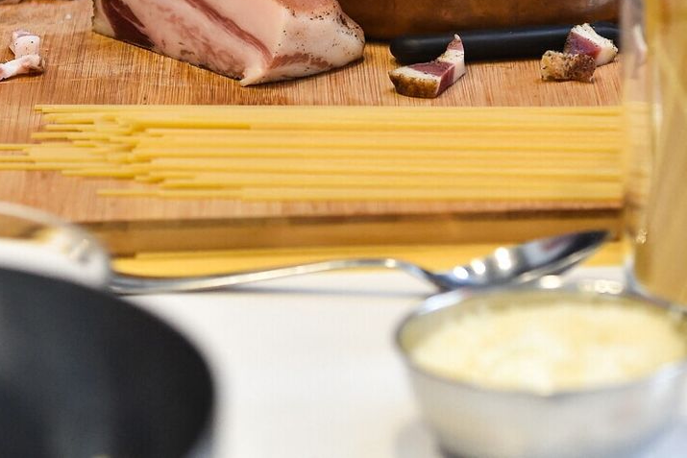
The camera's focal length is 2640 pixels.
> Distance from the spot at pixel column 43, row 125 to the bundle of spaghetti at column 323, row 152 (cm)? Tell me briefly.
About 10.2cm, straight-line.
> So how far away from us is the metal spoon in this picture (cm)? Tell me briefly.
78.2cm, roughly.
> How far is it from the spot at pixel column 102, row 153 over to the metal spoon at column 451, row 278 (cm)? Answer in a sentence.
That's roughly 14.5cm.
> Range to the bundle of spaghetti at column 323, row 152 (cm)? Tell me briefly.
Depth: 86.3cm.
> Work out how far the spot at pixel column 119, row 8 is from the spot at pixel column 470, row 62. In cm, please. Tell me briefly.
About 13.1cm apart.
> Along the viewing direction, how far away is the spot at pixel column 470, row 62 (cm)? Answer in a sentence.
I'd say 92.9cm.
